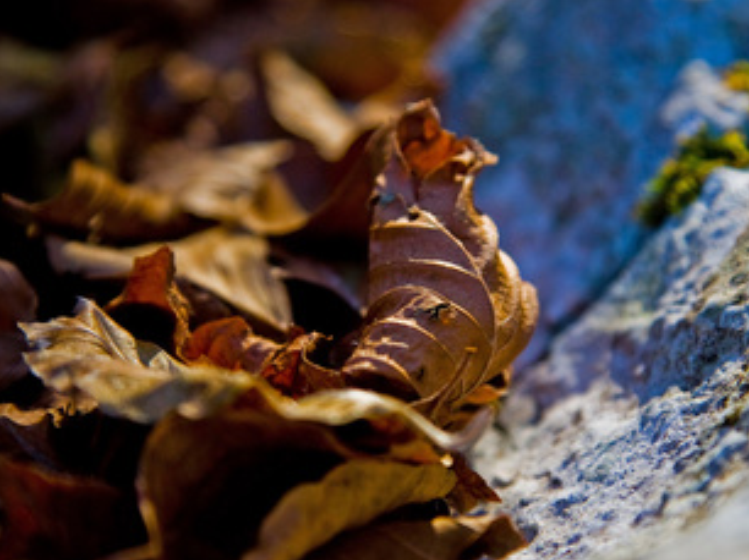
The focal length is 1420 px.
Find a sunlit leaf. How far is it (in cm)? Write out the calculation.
Location: (436, 277)
Edge pixels: (427, 103), (444, 424)
Size in the image = √((444 − 427)² + (424 − 103)²) = 321 px
True size ≈ 5.2 cm
Depth = focal length × true size / size in the image = 1420 × 5.2 / 321 = 23.0 cm
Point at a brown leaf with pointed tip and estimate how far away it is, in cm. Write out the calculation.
Location: (199, 390)
Edge pixels: (33, 350), (458, 438)
Size in the image = √((458 − 33)² + (438 − 350)²) = 434 px
True size ≈ 6.2 cm
Depth = focal length × true size / size in the image = 1420 × 6.2 / 434 = 20.3 cm
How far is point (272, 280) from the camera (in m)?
0.269
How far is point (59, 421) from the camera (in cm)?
22.6
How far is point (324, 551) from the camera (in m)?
0.205
